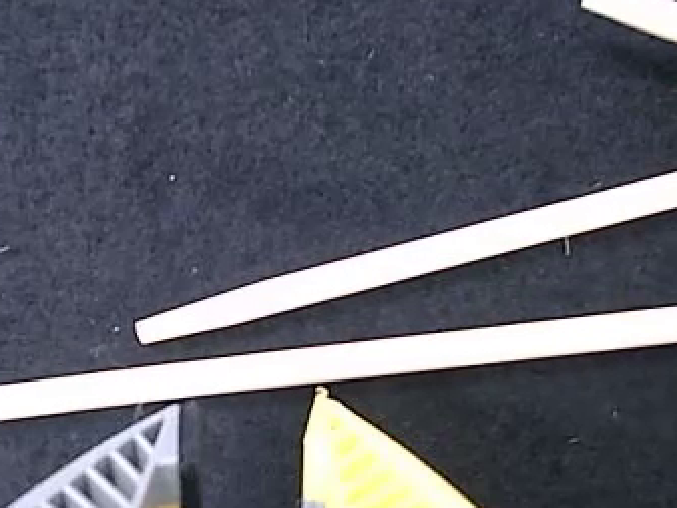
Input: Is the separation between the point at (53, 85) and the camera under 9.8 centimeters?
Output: No
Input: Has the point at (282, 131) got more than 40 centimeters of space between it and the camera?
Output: No
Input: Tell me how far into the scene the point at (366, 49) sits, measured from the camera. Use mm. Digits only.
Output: 162
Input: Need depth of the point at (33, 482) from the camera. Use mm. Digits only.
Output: 143
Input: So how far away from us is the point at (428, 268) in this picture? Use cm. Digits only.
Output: 15.1
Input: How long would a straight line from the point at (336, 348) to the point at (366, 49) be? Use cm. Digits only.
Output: 5.3
